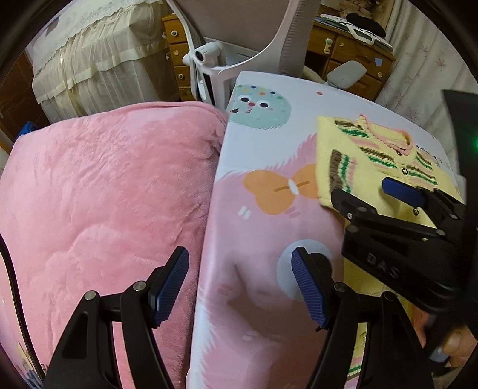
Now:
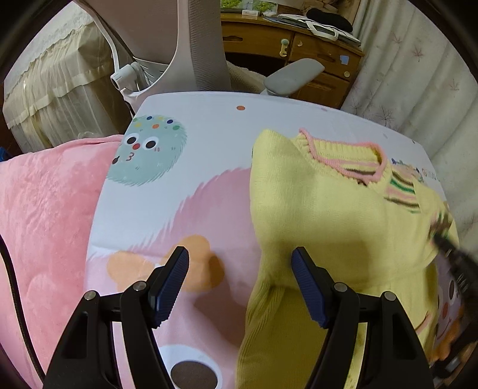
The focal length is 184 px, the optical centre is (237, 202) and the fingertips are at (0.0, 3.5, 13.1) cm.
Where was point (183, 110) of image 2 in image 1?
[280, 87]
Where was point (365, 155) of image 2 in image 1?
[399, 137]
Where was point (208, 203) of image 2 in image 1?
[316, 147]
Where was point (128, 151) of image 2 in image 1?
[246, 106]
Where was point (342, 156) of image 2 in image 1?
[385, 135]
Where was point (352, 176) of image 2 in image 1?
[392, 147]
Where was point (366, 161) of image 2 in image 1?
[399, 141]
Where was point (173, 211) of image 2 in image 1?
[295, 148]
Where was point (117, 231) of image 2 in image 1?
[251, 157]
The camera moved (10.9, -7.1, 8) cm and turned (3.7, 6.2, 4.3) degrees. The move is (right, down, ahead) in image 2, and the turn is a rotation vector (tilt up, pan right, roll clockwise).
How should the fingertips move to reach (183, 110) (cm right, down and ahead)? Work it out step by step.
In image 1: (280, 87)
Lens distortion: too large to triangulate
Estimated depth ≈ 23.3 cm
Right of the camera ≈ -7.8 cm
Down from the camera ≈ -13.3 cm
From the fingertips = (right, down, depth) − fingertips = (-7.8, -13.3, 23.3) − (0.0, 3.5, 13.1) = (-7.8, -16.8, 10.2) cm
If I closed now, would that point be between the fingertips? no
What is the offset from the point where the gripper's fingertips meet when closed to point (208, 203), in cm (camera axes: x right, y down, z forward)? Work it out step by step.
In image 1: (316, 147)
Lens distortion: too large to triangulate
Estimated depth ≈ 17.4 cm
Right of the camera = (x − centre x) × depth ÷ focal length = (208 − 237) × 17.4 ÷ 184 = -2.7 cm
Down from the camera = (y − centre y) × depth ÷ focal length = (203 − 202) × 17.4 ÷ 184 = 0.1 cm
From the fingertips = (right, down, depth) − fingertips = (-2.7, 0.1, 17.4) − (0.0, 3.5, 13.1) = (-2.7, -3.4, 4.3) cm
If I closed now, would that point be between the fingertips? no
